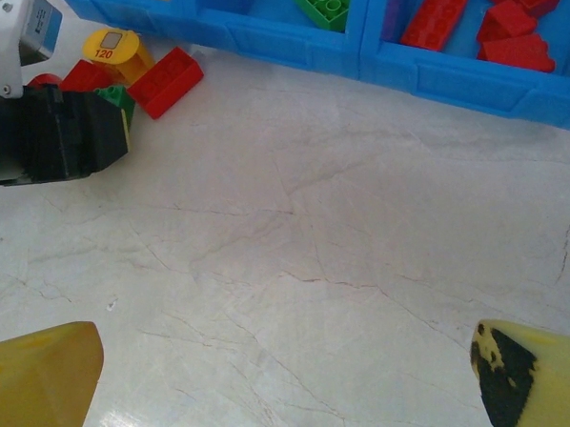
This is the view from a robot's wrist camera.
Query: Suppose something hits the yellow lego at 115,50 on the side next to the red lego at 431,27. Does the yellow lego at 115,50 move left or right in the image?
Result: left
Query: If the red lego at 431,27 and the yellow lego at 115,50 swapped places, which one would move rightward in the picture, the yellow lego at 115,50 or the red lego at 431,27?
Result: the yellow lego
